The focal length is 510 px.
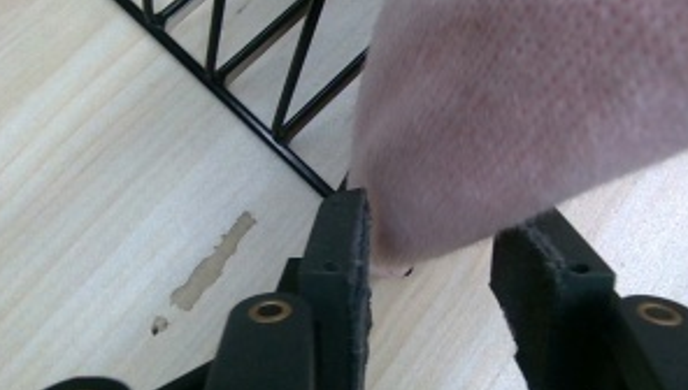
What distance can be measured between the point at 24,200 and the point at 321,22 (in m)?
0.12

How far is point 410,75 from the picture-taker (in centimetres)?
7.8

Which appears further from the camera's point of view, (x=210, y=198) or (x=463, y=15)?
(x=210, y=198)

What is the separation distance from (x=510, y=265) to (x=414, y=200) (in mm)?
22

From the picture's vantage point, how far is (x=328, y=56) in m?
0.19

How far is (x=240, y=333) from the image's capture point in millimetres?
68

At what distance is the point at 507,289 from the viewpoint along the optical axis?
0.309 ft

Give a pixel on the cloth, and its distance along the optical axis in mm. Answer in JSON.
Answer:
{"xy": [593, 61], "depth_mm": 54}

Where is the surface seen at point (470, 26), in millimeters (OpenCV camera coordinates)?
(16, -22, 64)

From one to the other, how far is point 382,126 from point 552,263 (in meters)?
0.04

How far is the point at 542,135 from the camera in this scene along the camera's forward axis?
0.210ft

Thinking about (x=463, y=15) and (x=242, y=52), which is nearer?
(x=463, y=15)

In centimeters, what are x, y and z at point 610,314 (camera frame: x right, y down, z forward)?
(3.9, 1.7, 7.0)

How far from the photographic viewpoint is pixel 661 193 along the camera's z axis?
0.18 metres

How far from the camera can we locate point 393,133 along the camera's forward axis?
3.41 inches

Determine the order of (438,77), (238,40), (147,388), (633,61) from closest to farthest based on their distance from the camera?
1. (633,61)
2. (438,77)
3. (147,388)
4. (238,40)

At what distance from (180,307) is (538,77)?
0.485 ft

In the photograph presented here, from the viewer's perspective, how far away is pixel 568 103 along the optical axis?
59mm
